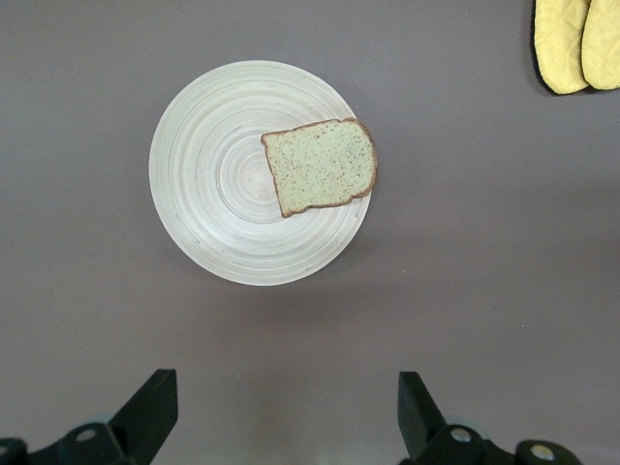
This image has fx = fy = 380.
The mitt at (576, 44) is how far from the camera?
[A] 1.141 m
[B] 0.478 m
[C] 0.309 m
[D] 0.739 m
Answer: B
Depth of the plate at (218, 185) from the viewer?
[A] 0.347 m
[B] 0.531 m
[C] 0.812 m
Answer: B
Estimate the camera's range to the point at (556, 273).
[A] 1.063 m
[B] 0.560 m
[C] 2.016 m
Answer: B
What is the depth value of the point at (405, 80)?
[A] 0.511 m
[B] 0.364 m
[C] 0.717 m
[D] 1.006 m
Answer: A
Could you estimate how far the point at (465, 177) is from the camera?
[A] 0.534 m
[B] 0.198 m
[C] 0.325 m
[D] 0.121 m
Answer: A
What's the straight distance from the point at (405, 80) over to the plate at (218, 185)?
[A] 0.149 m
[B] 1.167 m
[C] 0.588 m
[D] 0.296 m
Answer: D
